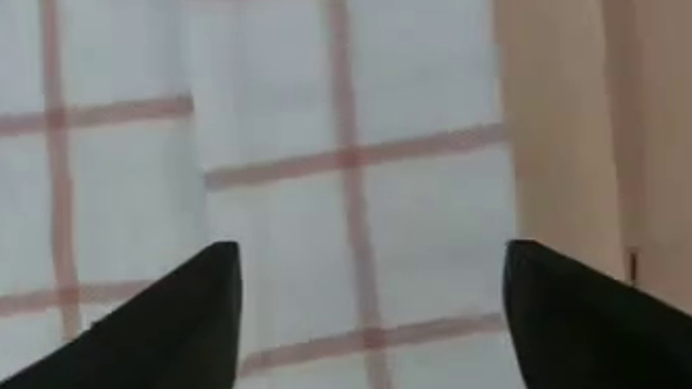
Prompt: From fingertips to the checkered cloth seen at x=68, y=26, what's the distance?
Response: That's about 0.168 m.

